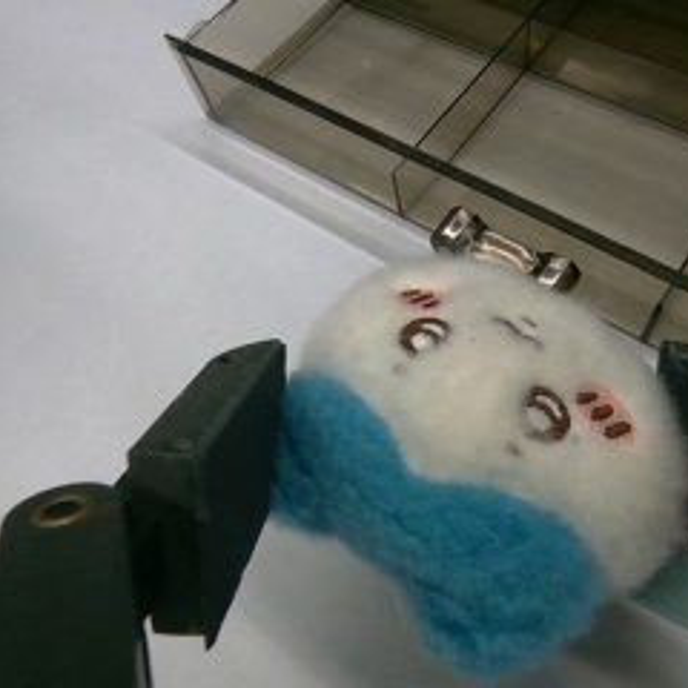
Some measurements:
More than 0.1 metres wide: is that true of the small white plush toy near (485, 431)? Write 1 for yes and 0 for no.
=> 0
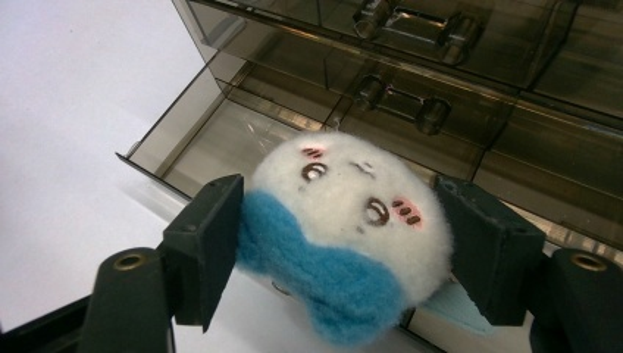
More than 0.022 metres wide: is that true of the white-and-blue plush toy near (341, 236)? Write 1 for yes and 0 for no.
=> 1
